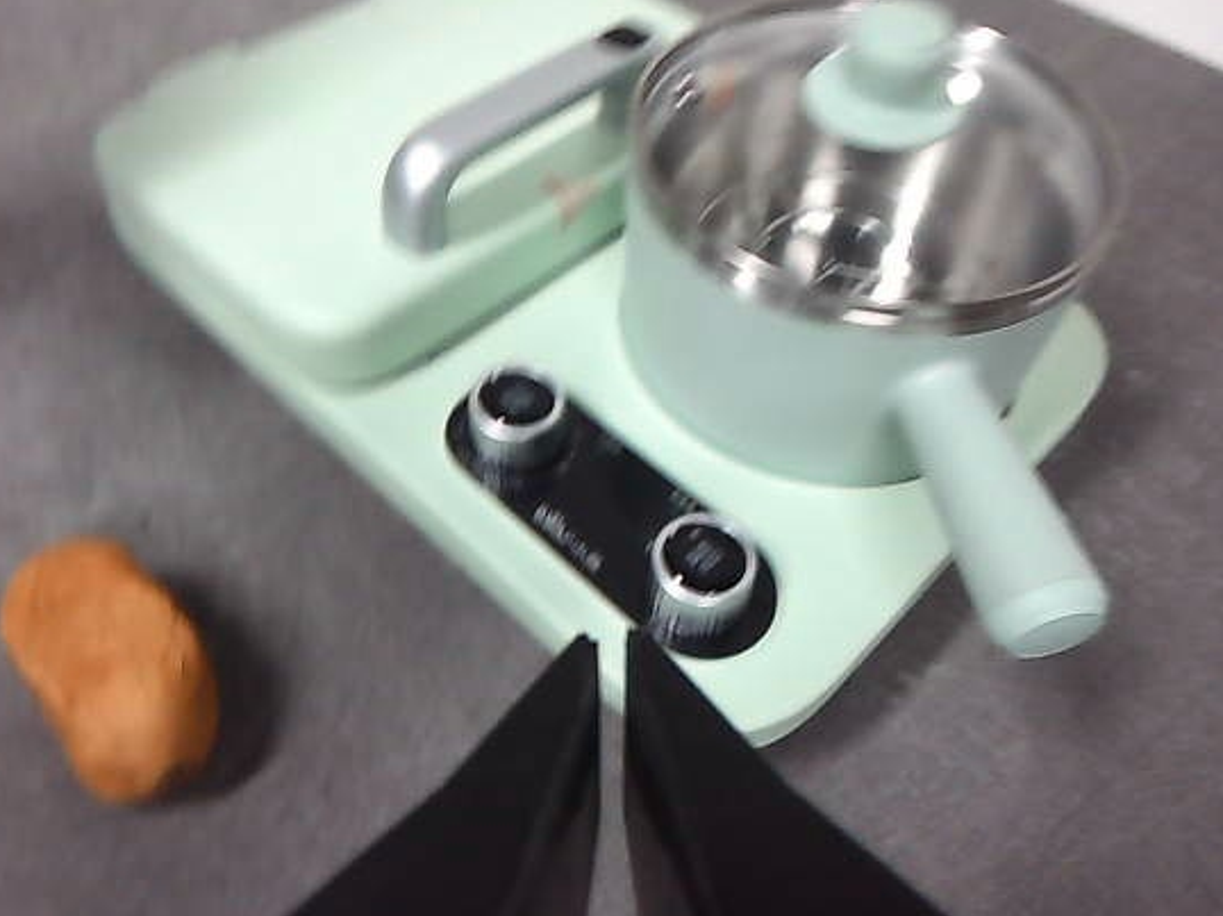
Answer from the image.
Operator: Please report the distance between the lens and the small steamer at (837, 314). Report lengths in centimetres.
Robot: Approximately 29.6 centimetres
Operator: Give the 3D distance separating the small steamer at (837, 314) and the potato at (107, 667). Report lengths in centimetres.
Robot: Approximately 24.4 centimetres
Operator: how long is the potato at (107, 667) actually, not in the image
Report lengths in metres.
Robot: Approximately 0.089 metres
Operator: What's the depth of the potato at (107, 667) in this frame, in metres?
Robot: Approximately 0.315 metres
